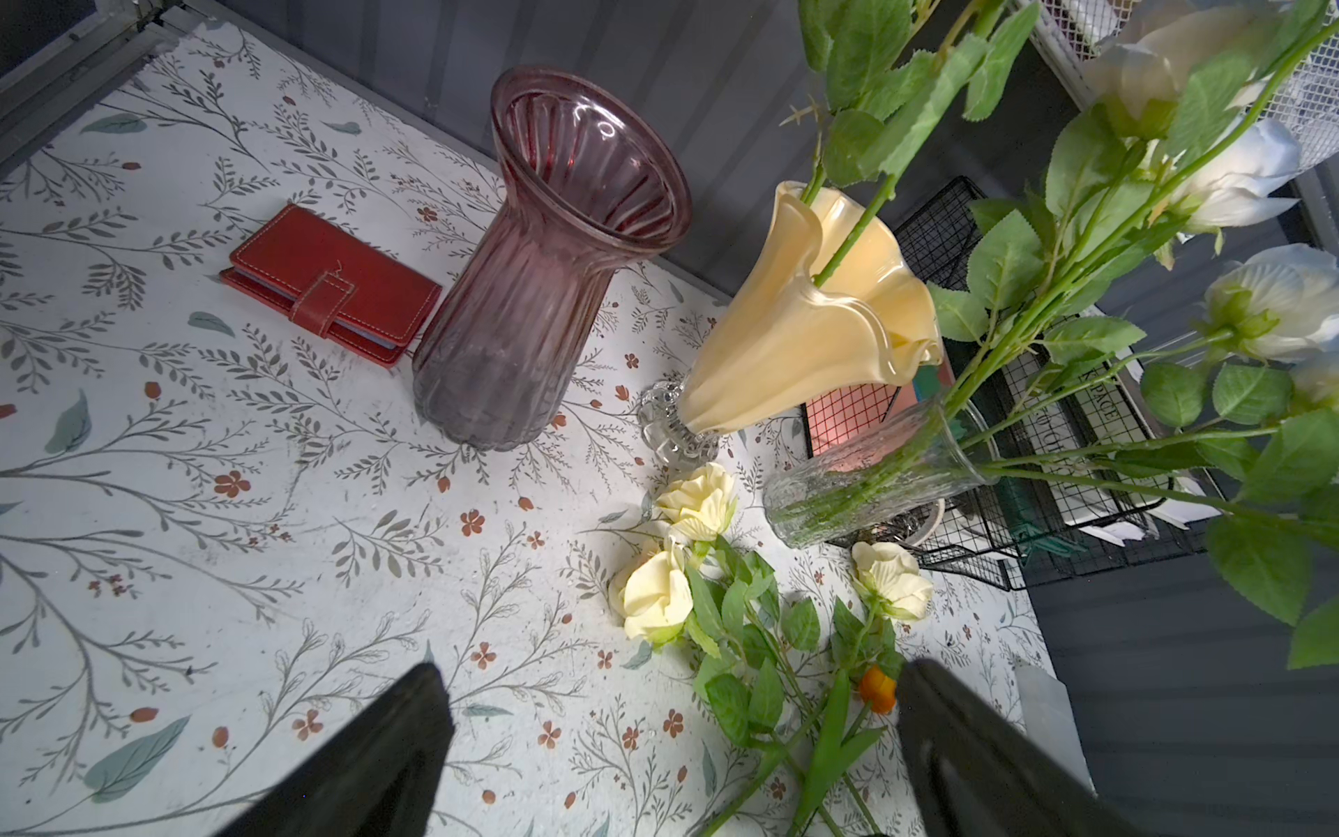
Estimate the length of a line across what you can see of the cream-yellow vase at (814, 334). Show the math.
Physical size ≈ 12.4 cm
Endpoints: (735, 297), (910, 380)
Size in pixels = sqrt((910 - 735)^2 + (380 - 297)^2) = 194 px
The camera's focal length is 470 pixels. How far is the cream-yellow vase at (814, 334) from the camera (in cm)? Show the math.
Distance = focal length * physical size / size in pixels = 470 * 12.4 / 194 = 30.0 cm
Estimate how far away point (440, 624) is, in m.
0.284
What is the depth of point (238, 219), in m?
0.317
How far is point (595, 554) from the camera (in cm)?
35.8
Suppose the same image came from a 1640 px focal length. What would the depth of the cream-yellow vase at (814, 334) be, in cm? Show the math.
Distance = focal length * physical size / size in pixels = 1640 * 12.4 / 194 = 104.8 cm
